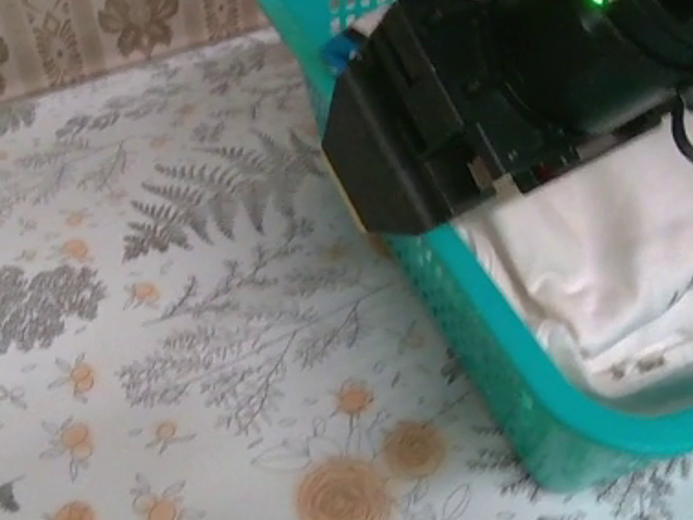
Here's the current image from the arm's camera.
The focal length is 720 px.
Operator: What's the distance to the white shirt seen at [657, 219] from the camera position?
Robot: 32.4 cm
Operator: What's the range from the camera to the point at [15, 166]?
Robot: 46.9 cm
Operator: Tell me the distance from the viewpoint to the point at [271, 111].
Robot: 52.1 cm
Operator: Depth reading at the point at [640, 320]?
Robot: 31.5 cm
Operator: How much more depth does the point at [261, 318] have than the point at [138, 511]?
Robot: 8.2 cm
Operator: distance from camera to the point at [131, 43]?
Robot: 59.0 cm
